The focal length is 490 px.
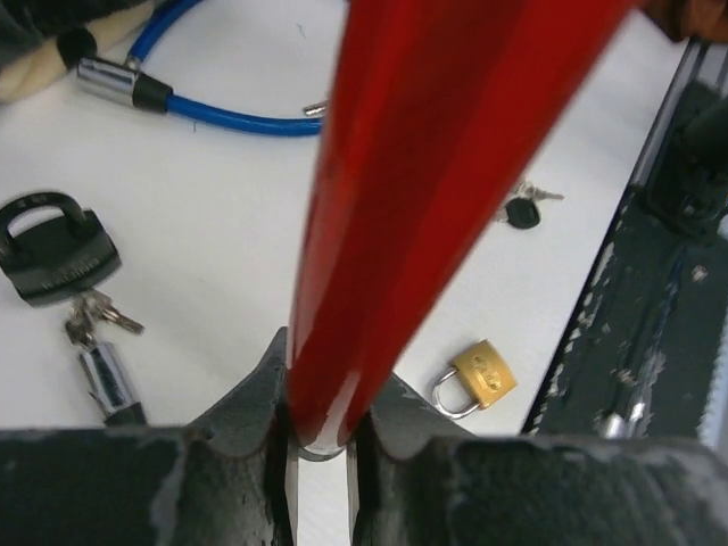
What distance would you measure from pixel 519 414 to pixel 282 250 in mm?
193

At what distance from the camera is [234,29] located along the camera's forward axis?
0.393 metres

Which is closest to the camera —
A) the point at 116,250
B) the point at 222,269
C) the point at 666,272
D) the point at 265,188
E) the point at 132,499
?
the point at 132,499

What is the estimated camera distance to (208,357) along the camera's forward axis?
29.0 centimetres

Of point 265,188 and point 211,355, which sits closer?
point 211,355

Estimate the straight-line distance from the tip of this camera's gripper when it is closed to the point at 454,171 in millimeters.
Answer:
111

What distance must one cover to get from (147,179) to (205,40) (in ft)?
0.444

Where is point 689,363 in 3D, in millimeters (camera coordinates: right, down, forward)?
(248, 69, 388)

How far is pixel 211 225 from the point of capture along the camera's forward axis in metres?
0.323

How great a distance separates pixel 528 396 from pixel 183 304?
0.237 m

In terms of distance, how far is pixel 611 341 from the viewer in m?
0.377

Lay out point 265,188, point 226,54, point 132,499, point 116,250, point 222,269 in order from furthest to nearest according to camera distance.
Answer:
point 226,54
point 265,188
point 222,269
point 116,250
point 132,499

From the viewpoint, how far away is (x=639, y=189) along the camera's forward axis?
1.477 ft

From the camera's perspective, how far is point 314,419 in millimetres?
86

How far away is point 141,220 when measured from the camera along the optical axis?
0.311 metres

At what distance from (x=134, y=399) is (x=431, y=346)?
0.614ft

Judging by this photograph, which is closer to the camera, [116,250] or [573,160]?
[116,250]

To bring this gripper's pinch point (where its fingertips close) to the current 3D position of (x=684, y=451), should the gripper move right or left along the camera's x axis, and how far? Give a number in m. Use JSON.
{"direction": "right", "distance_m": 0.034}

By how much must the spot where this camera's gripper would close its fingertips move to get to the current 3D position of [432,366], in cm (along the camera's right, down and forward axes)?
(5.7, 4.3, 18.1)

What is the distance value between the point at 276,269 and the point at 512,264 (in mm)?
179

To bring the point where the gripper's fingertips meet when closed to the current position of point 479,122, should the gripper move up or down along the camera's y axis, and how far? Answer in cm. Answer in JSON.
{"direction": "up", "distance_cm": 3.1}

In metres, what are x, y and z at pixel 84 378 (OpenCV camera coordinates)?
(-0.158, 0.059, 0.266)

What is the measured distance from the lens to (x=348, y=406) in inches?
3.16

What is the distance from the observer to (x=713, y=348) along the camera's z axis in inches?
15.76

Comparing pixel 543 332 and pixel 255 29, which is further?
pixel 255 29

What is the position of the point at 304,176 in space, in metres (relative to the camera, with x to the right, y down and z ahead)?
(-0.044, -0.070, 0.358)

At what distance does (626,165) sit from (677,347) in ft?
0.555
